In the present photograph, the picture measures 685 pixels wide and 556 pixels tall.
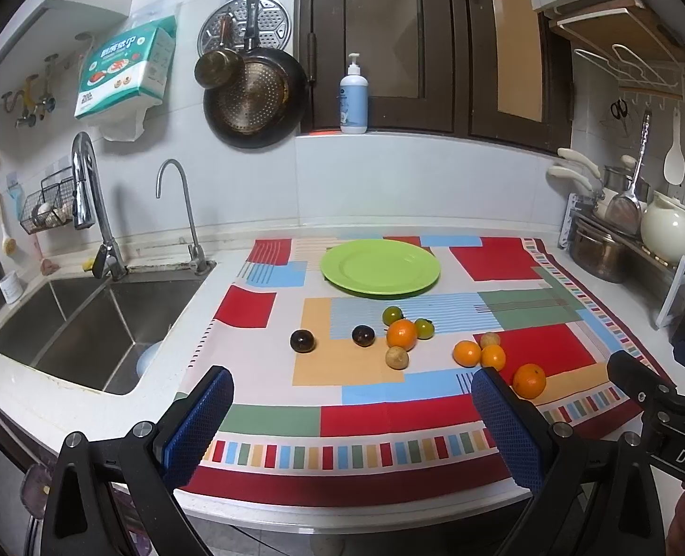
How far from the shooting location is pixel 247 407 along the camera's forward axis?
0.275 meters

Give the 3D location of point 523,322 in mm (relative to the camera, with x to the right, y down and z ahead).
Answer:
(283, 68, 385)

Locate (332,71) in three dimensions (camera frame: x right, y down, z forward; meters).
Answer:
(-0.028, -0.469, 0.534)

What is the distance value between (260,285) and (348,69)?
516mm

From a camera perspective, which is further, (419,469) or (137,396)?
(137,396)

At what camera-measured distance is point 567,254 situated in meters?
0.618

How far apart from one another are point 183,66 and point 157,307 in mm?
573

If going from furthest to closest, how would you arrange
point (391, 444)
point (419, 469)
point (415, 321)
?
point (415, 321)
point (391, 444)
point (419, 469)

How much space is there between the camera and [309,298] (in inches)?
18.14

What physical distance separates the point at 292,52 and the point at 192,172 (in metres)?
0.348

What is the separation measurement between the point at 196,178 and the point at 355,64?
1.431 feet

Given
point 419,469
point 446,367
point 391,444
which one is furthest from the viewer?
point 446,367

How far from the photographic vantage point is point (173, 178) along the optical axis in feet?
1.894

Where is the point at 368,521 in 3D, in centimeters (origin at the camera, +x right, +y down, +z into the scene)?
(1.9, 19.3, 16.9)

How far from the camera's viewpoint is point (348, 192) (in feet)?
2.019

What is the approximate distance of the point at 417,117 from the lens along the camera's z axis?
58.9 centimetres

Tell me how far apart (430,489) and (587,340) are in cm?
35.4

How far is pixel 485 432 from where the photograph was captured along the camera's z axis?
234 mm

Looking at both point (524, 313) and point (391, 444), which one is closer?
point (391, 444)

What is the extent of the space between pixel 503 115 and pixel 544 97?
17.9 centimetres

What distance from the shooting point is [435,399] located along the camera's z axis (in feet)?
0.917

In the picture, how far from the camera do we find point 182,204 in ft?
2.008

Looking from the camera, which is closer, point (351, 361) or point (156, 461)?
point (156, 461)
